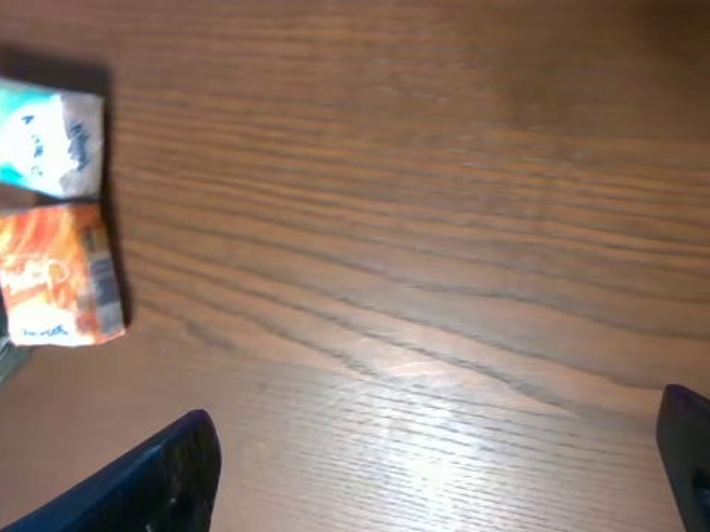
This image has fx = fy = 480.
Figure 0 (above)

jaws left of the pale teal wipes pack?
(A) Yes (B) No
(B)
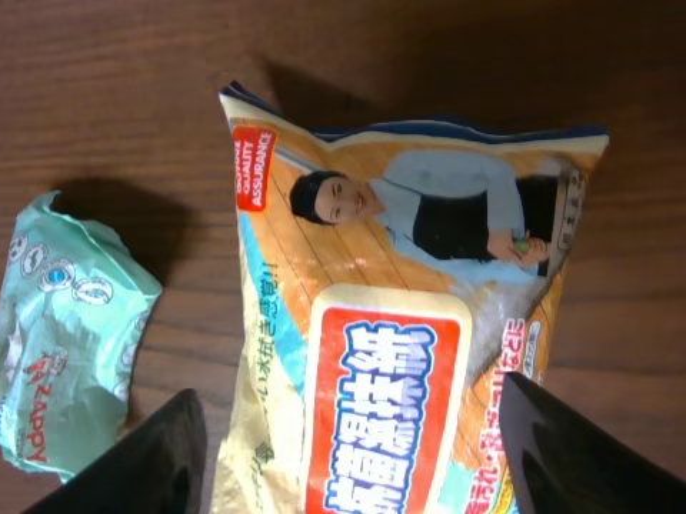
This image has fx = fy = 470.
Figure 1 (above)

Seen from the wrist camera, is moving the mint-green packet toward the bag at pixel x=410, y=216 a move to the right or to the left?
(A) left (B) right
(B)
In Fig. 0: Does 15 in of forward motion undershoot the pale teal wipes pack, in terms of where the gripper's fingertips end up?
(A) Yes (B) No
(B)
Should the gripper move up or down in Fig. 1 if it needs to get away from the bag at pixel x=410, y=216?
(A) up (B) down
(B)
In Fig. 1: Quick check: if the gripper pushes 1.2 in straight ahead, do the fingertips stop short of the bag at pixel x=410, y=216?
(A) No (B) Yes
(B)
